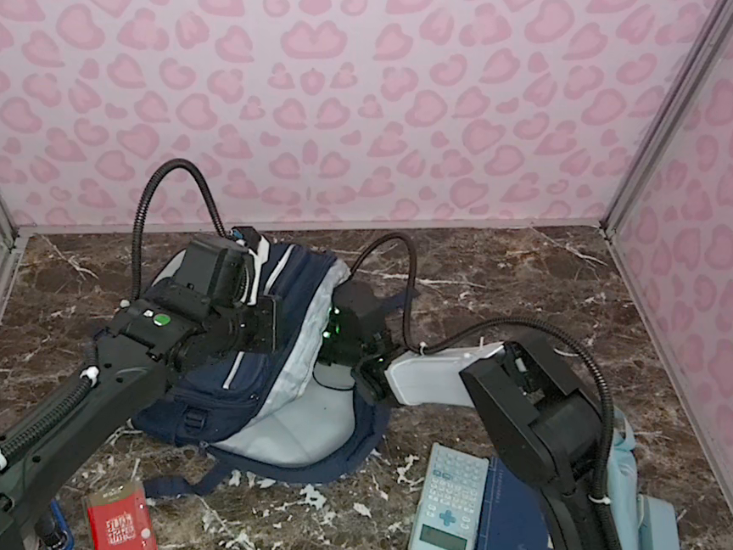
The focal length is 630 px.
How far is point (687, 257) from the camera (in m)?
1.062
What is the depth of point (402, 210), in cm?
125.6
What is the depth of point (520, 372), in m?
0.649
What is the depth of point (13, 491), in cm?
44.2
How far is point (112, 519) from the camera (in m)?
0.875
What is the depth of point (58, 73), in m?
1.017
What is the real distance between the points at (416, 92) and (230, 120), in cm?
31.6
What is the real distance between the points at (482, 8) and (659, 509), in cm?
74.6
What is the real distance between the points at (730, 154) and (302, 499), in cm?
82.6
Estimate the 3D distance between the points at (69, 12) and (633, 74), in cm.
89.1
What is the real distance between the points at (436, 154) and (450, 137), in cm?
4.1
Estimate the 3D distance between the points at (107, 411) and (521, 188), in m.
0.955
